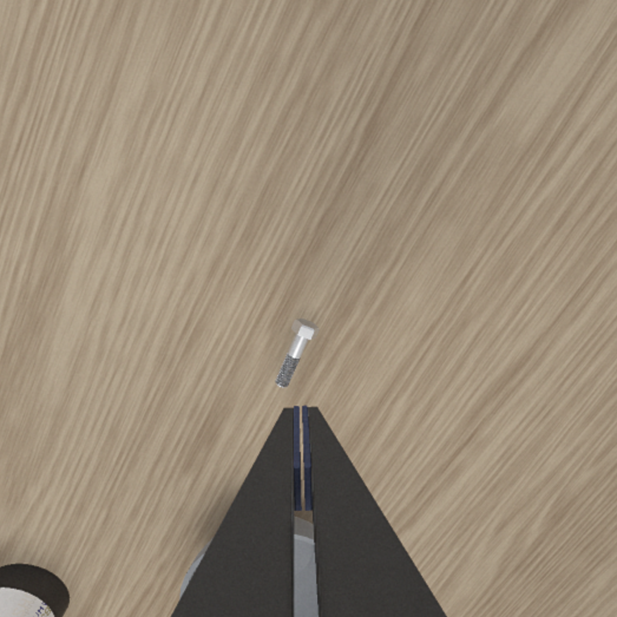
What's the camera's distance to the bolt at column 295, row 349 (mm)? 184 mm
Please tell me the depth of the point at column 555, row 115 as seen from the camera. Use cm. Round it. 17 cm
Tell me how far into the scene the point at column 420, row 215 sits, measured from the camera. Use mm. 176 mm
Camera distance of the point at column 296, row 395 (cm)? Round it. 20 cm
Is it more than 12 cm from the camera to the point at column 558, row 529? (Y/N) Y
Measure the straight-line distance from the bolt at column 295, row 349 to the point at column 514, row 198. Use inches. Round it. 5 in
